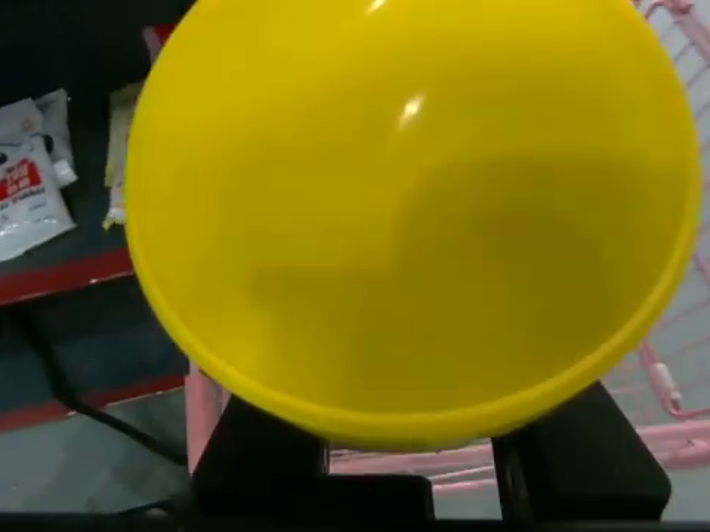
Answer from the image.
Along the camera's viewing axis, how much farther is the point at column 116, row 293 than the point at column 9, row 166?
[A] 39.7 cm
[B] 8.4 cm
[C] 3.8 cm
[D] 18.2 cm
A
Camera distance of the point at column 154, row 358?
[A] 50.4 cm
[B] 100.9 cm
B
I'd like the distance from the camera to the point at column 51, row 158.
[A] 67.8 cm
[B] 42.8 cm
A
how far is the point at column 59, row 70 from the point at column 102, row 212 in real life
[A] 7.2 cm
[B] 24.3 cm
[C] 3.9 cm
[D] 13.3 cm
B
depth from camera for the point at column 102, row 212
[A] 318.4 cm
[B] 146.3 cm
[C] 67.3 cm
C
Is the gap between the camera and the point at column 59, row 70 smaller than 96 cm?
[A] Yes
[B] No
A
